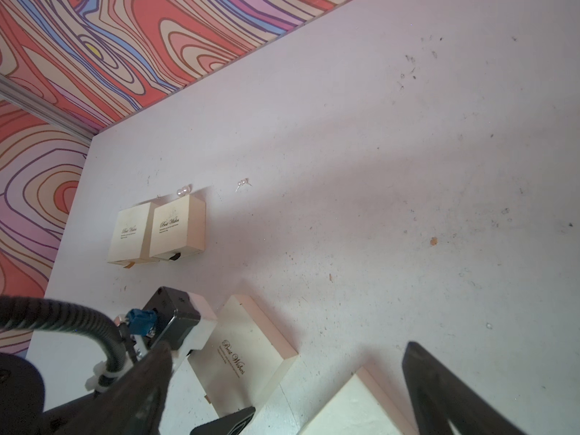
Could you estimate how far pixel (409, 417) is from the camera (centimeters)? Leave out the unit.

21.3

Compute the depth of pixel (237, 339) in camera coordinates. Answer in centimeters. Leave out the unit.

27.7

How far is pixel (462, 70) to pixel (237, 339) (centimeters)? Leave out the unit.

39.5

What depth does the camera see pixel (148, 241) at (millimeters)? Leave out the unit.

400

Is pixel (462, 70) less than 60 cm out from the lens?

yes

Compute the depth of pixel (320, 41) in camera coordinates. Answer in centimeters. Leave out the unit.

41.4

